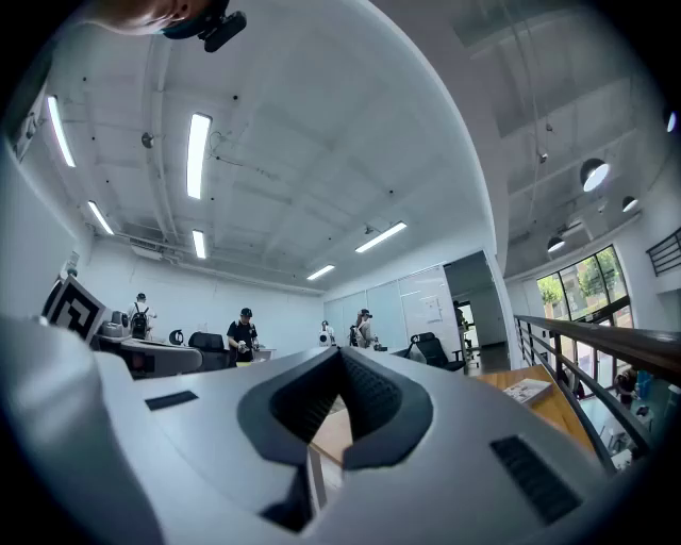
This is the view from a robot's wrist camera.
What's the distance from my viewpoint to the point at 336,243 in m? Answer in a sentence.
The depth of the point at 336,243 is 4.45 m.

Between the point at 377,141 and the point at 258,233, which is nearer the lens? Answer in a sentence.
Between the point at 258,233 and the point at 377,141, the one that comes first in depth is the point at 377,141.

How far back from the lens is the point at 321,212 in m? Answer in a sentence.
The scene depth at the point at 321,212 is 3.54 m.

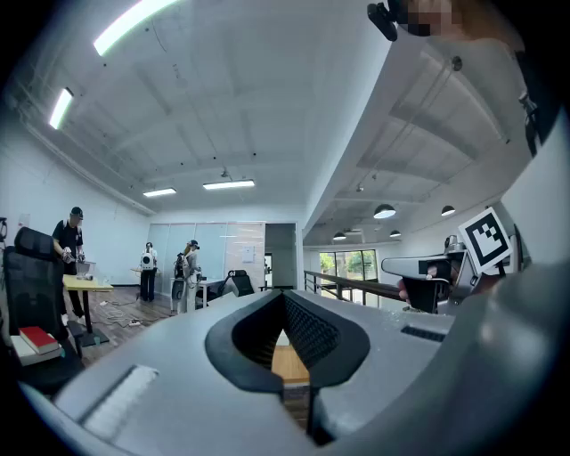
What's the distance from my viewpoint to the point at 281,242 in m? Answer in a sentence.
The depth of the point at 281,242 is 6.69 m.

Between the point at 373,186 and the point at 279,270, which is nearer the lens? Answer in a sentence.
Between the point at 279,270 and the point at 373,186, the one that comes first in depth is the point at 373,186.

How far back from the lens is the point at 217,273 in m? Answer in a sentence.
The scene depth at the point at 217,273 is 3.39 m.

